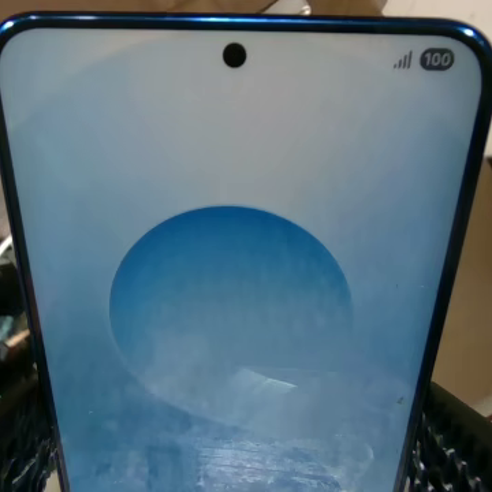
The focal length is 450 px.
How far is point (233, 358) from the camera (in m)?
0.083
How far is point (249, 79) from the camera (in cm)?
6.6
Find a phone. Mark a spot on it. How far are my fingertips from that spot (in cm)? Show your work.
Where the fingertips would meet: pixel (231, 403), depth ≈ 9.5 cm
Phone: pixel (239, 152), depth ≈ 7.0 cm
Ahead = object depth − fingertip depth = 7.0 − 9.5 = -2.5 cm
Right of the fingertips ≈ 0.2 cm
Down from the fingertips ≈ -4.8 cm
Straight-line distance = √(ahead² + right² + down²) = √((-2.5)² + 0.2² + (-4.8)²) = 5.4 cm
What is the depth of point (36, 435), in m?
0.082
